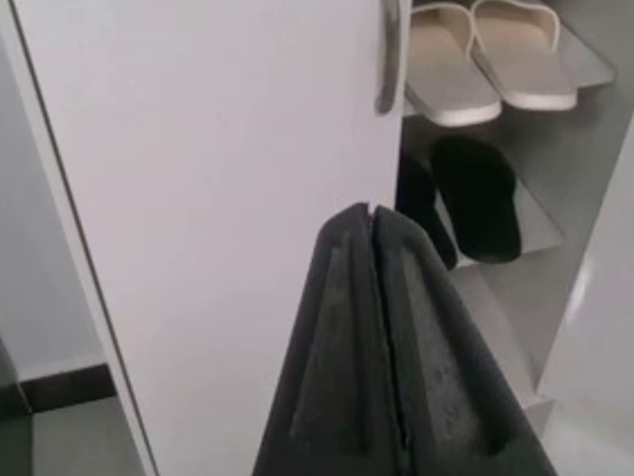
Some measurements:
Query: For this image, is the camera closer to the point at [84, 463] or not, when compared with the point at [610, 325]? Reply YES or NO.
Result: NO
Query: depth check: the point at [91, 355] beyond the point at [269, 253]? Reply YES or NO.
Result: YES
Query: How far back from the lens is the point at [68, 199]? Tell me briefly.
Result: Close to 56.1 centimetres.
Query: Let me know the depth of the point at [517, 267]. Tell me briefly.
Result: Approximately 101.3 centimetres.
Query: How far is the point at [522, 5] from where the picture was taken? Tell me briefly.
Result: Close to 72.4 centimetres.
